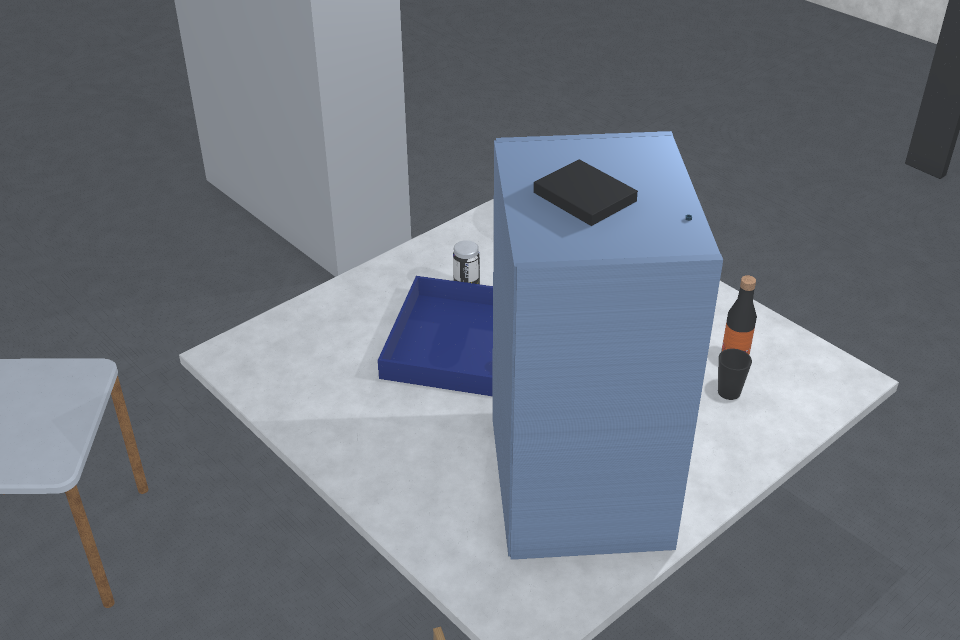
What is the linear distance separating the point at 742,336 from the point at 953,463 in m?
1.196

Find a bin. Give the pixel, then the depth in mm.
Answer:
(442,337), 2555 mm

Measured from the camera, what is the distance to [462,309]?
263.3 cm

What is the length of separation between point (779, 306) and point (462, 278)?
1.542 metres

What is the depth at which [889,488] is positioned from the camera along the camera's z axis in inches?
123.93

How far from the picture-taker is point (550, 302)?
1.702 m

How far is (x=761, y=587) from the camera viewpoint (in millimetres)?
2888

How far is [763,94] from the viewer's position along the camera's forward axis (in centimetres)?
491.8

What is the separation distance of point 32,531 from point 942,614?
2349mm

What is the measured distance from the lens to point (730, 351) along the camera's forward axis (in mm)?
2386

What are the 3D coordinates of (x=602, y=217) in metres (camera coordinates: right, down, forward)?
(0.188, -0.157, 1.751)

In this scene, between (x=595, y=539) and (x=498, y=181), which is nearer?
(x=498, y=181)

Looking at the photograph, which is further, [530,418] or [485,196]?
[485,196]

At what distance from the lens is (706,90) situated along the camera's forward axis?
4948 millimetres

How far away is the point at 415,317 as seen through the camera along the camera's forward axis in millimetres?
2611

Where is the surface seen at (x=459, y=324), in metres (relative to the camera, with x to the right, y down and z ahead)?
(-0.047, 0.010, 2.591)

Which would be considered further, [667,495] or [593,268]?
[667,495]

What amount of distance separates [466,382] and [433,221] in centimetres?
184.0

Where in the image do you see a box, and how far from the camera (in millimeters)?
(585, 192), 1778 millimeters
